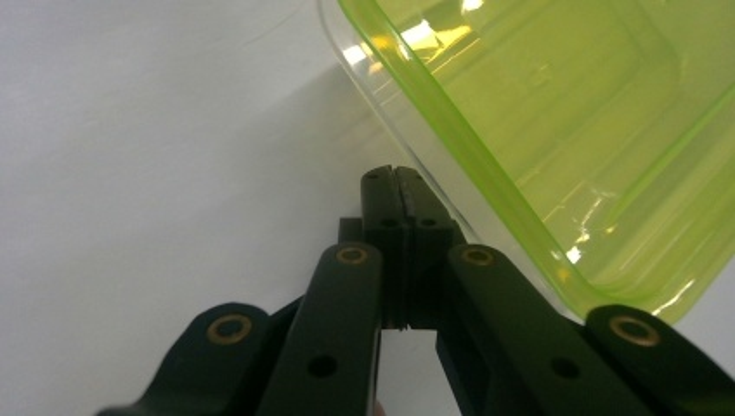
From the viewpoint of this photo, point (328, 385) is 4.9 centimeters away.
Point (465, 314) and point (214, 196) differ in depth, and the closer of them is point (465, 314).
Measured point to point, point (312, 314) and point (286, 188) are 9.0 centimeters apart.
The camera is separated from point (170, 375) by 5.1 centimeters.
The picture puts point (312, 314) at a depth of 6.0 centimeters.
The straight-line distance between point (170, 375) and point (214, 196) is 9.5 centimeters.
